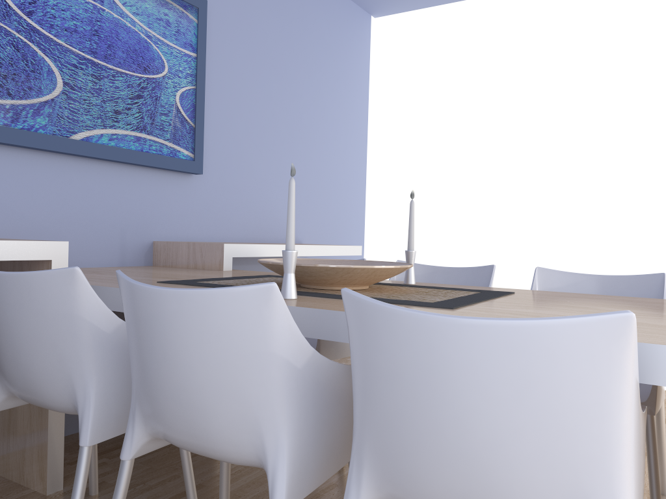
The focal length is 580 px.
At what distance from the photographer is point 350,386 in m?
1.27

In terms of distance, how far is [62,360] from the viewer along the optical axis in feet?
4.54

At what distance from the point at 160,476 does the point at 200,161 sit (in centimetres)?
157

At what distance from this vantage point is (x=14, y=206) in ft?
7.35

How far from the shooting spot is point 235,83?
330cm

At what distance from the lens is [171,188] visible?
292cm

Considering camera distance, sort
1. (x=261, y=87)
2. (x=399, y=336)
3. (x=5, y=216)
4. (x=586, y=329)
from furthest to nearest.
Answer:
(x=261, y=87)
(x=5, y=216)
(x=399, y=336)
(x=586, y=329)

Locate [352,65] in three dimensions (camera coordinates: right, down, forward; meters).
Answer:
(0.15, -1.41, 4.43)

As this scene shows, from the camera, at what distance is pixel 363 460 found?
98 centimetres

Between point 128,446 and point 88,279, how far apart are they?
79cm

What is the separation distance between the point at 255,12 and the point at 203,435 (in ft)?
9.52

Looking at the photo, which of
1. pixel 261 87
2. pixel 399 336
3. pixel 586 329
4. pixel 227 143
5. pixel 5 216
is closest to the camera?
pixel 586 329

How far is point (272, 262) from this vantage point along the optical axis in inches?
66.2

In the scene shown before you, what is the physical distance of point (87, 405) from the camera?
1381 mm

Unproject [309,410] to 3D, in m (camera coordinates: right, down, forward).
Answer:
(-0.05, 0.32, 1.13)

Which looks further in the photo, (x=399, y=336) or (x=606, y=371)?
(x=399, y=336)

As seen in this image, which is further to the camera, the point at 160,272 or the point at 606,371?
the point at 160,272

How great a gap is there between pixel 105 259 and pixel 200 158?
0.73 m

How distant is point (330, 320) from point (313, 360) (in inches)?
5.3

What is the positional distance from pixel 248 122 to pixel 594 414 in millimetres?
2936

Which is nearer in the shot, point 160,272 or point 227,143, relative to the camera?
point 160,272

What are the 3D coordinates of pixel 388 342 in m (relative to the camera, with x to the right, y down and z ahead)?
(0.08, 0.14, 0.88)

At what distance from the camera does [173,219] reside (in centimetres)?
294
